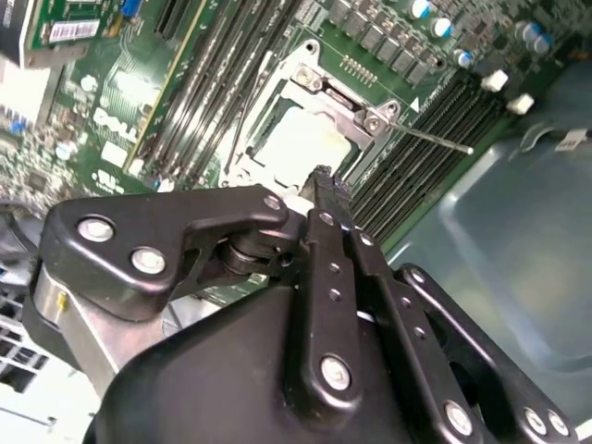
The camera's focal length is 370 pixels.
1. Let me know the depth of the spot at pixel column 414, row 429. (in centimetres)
6.5 centimetres
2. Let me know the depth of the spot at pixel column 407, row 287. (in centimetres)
10.2 centimetres
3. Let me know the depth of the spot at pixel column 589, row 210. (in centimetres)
14.8 centimetres
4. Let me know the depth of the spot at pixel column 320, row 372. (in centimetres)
6.1 centimetres
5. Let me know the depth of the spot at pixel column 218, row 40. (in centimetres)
18.7 centimetres
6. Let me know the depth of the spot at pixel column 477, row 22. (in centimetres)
18.4 centimetres
